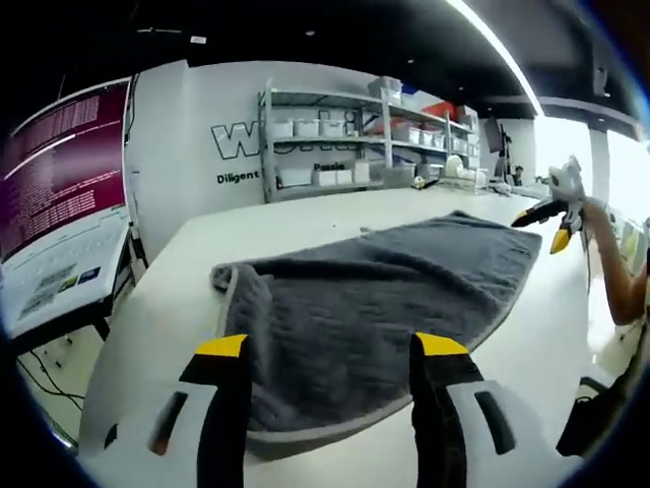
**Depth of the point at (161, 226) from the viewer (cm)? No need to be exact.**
The point at (161, 226) sits about 195 centimeters away.

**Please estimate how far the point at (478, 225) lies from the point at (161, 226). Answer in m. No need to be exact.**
Somewhere around 2.78 meters.

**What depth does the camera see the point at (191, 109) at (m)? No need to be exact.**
Around 1.82 meters.

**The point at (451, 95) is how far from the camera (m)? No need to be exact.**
The camera is 3.44 meters from the point at (451, 95).

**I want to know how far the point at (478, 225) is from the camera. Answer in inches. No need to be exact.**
Depth: 19 inches.

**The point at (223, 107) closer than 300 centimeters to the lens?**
yes

